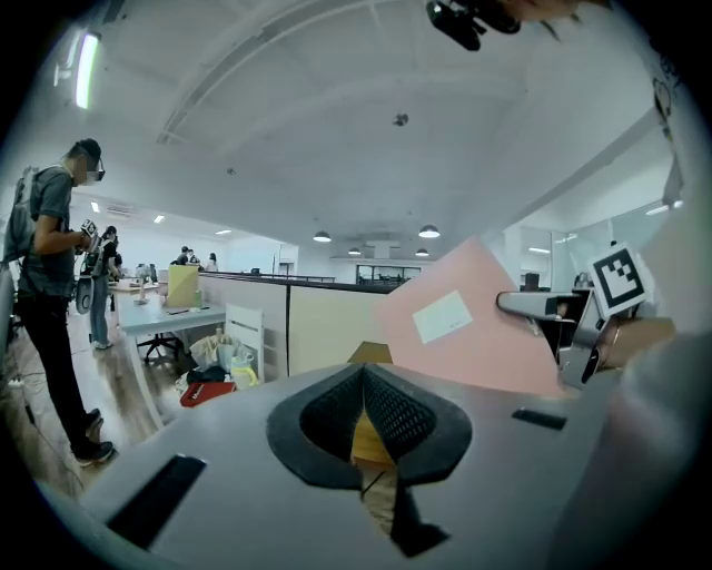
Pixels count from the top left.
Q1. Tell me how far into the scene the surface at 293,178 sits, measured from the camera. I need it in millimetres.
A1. About 3403 mm from the camera.

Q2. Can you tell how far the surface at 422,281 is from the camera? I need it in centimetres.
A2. 28.5 cm, roughly.

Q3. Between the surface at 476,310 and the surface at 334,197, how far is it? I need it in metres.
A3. Estimated: 4.724 m.

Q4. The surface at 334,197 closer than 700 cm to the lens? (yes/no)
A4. yes

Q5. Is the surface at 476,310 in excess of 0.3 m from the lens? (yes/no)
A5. no

